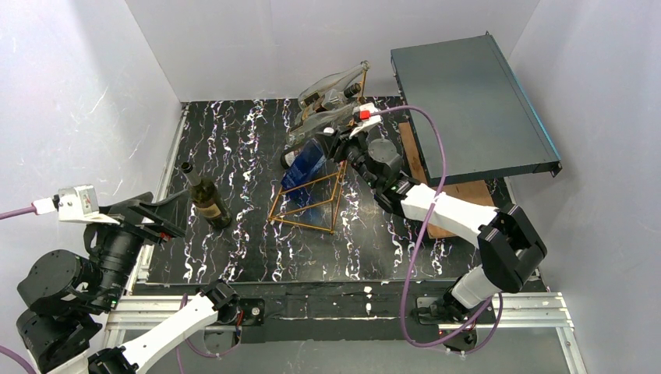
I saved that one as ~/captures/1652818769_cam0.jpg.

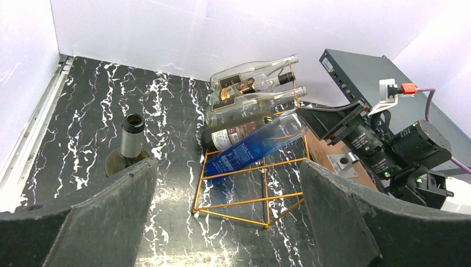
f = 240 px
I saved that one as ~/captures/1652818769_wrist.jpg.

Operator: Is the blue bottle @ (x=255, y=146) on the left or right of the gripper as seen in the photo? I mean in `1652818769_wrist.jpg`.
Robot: Right.
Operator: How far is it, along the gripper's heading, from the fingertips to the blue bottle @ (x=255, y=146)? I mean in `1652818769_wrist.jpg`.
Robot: Approximately 24.6 cm.
